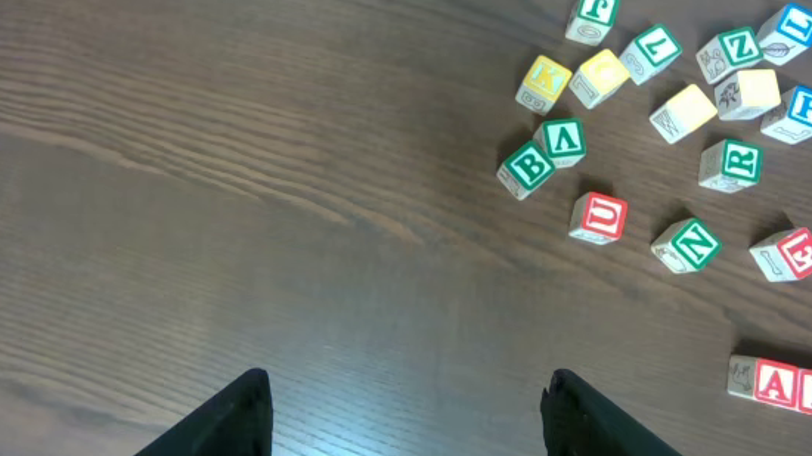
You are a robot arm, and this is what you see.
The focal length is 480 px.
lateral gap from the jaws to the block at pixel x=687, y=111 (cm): right: 22.1
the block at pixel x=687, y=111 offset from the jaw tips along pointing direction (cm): 30.4
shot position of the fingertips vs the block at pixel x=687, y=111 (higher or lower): lower
